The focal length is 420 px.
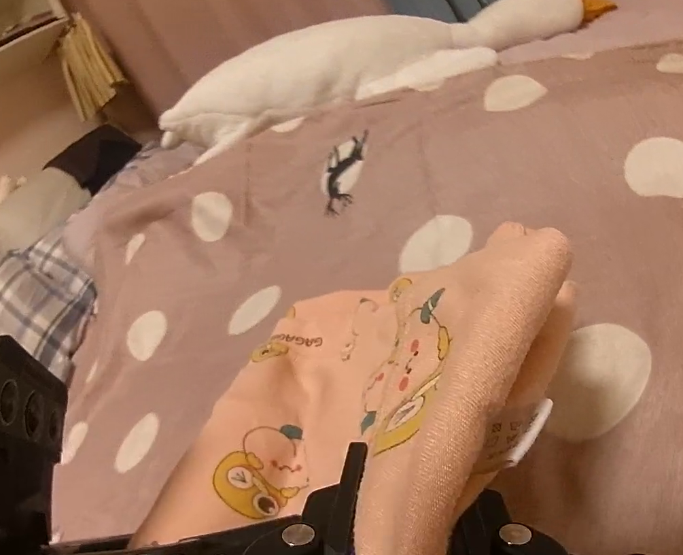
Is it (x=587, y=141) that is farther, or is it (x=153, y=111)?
(x=153, y=111)

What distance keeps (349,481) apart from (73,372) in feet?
2.676

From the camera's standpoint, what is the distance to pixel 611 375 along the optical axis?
161 millimetres

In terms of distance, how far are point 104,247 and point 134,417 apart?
0.370 metres

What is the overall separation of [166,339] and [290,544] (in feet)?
1.551

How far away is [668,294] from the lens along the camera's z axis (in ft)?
0.578

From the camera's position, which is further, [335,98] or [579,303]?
[335,98]

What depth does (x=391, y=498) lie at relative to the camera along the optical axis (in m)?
0.074

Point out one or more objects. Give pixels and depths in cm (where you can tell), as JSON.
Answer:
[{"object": "plaid cloth", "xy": [31, 305]}, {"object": "white plush goose", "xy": [370, 58], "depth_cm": 56.9}]

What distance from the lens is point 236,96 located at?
1.952 feet

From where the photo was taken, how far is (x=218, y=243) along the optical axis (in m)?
0.522

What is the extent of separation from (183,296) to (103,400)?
0.588 feet

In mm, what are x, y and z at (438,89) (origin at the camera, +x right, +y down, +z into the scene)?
(103, -222, 445)

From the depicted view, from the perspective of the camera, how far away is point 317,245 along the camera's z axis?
439 millimetres

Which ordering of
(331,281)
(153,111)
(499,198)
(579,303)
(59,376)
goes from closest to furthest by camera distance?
(579,303)
(499,198)
(331,281)
(59,376)
(153,111)

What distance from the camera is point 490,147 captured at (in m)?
0.345

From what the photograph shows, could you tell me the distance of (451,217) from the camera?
33.8cm

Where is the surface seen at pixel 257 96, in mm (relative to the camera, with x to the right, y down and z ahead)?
(-133, -277, 590)
